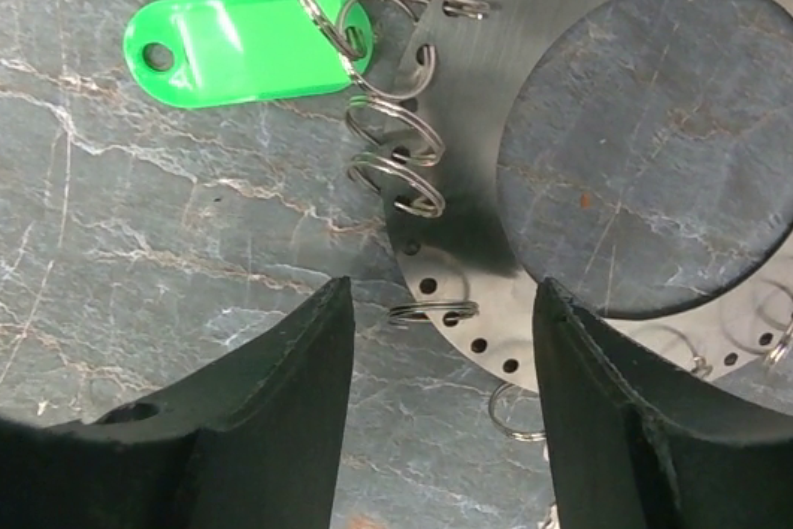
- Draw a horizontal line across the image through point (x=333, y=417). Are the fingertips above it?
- Yes
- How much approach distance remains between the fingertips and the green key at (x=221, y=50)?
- ~0.025 m
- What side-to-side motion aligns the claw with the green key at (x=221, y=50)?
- Left by 0.044 m
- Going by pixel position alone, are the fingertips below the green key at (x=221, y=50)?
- Yes
